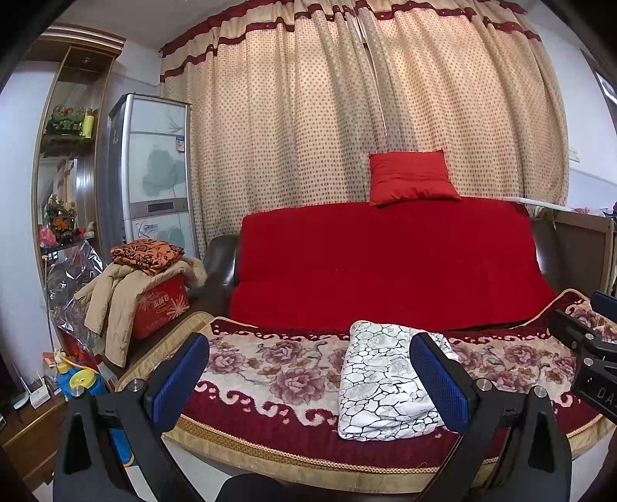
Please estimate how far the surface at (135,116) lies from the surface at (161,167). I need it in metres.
~0.378 meters
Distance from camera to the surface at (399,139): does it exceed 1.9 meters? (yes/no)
no
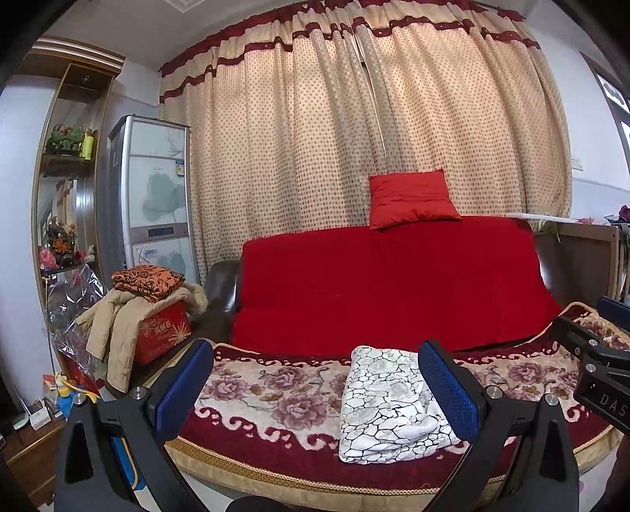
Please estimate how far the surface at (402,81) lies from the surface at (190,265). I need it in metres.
~1.738 meters
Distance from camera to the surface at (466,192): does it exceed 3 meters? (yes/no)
no
